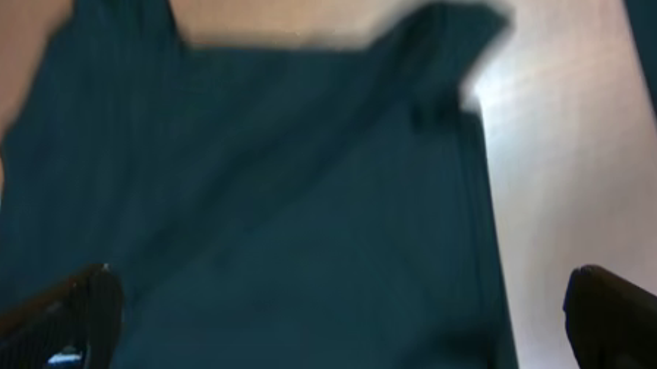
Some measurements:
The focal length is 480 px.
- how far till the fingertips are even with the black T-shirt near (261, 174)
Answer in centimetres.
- About 32.2 cm.
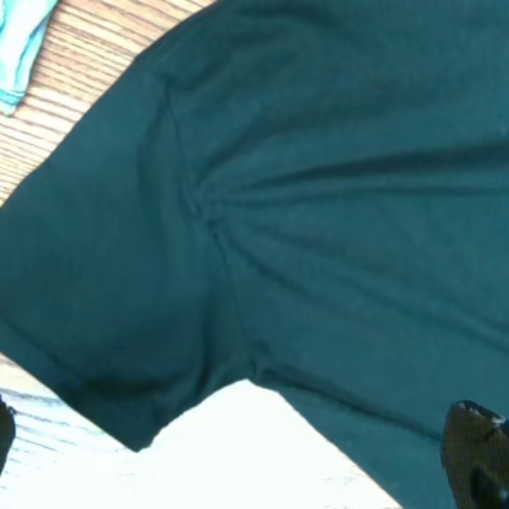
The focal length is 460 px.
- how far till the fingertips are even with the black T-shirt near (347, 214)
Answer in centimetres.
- About 20.0 cm.
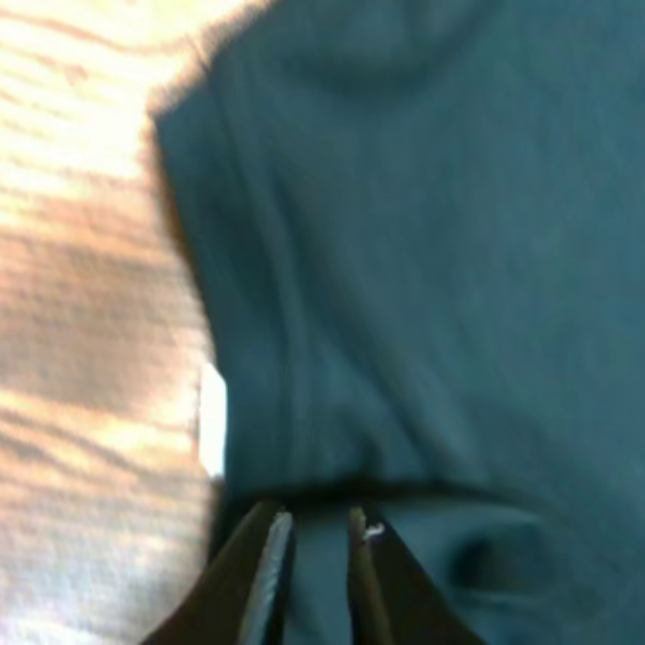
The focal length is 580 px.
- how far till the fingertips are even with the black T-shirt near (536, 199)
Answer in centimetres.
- About 10.9 cm.
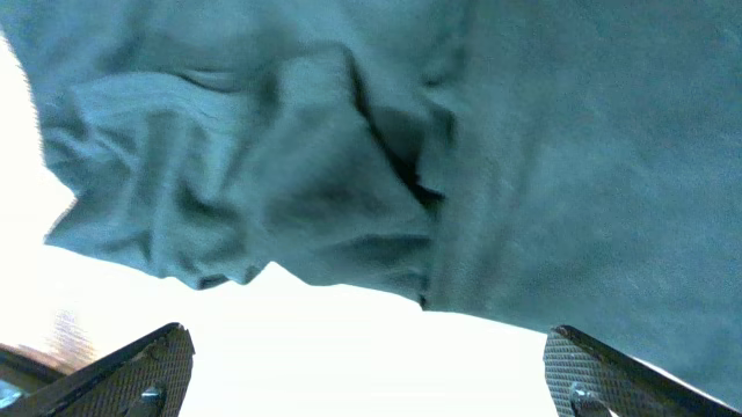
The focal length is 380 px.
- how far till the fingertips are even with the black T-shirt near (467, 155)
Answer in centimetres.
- About 10.4 cm.
